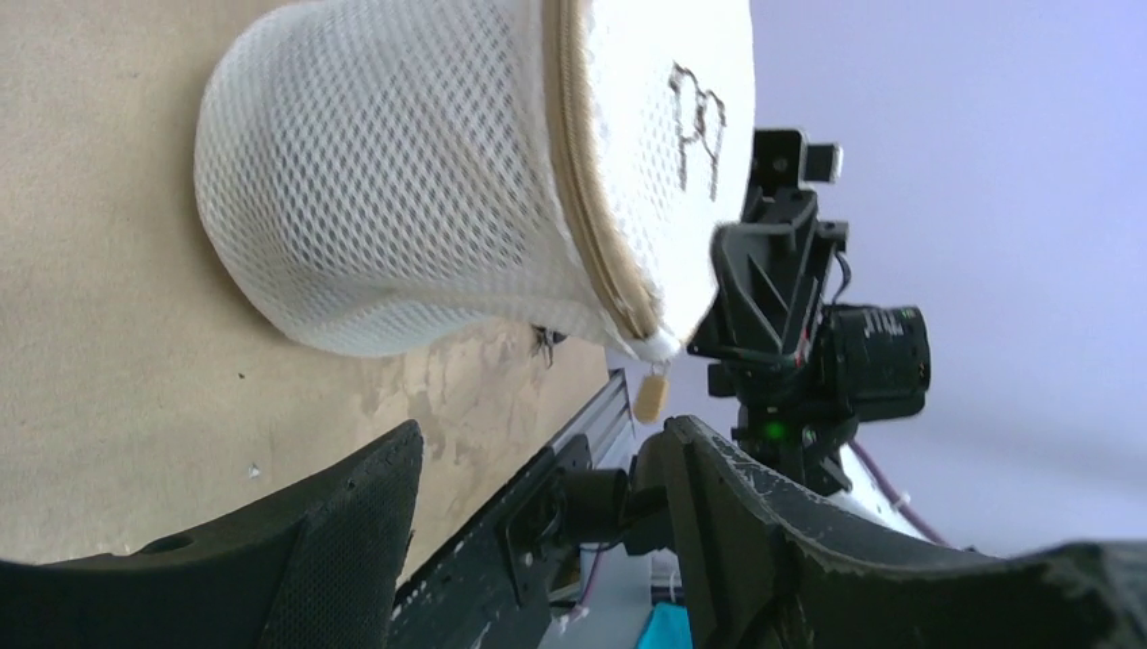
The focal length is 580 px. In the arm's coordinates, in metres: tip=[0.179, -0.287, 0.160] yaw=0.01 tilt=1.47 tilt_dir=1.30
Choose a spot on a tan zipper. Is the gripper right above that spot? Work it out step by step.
Tan zipper: at (614, 276)
Going straight down, the gripper lands at: (133, 468)
Offset right in the image ≈ 0.001 m
Offset up in the image ≈ 0.042 m
Image right, in the arm's axes = (cos(yaw), sin(yaw)) = (cos(0.01), sin(0.01)) = (1.000, 0.010)
Image up, in the arm's axes = (-sin(yaw), cos(yaw)) = (-0.010, 1.000)
Move = offset right × image right + offset up × image up = 0.001 × (1.000, 0.010) + 0.042 × (-0.010, 1.000) = (0.001, 0.042) m
Goal = tip + move = (0.179, -0.287) + (0.001, 0.042) = (0.180, -0.245) m
Length of the move = √(0.001² + 0.042²) = 0.042 m
Lined up (within 0.02 m)? 0.042 ≥ 0.02, so no
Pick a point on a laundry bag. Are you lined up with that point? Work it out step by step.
Laundry bag: at (471, 156)
Going straight down, the gripper lands at: (133, 468)
Offset right in the image ≈ -0.024 m (measured in the arm's xy plane; from this camera angle, the point appears right of the landing spot)
Offset up in the image ≈ 0.073 m
Image right, in the arm's axes = (cos(yaw), sin(yaw)) = (cos(0.01), sin(0.01)) = (1.000, 0.010)
Image up, in the arm's axes = (-sin(yaw), cos(yaw)) = (-0.010, 1.000)
Move = offset right × image right + offset up × image up = -0.024 × (1.000, 0.010) + 0.073 × (-0.010, 1.000) = (-0.025, 0.073) m
Goal = tip + move = (0.179, -0.287) + (-0.025, 0.073) = (0.154, -0.214) m
Length of the move = √((-0.025)² + 0.073²) = 0.077 m
Lined up (within 0.02 m)? 0.077 ≥ 0.02, so no
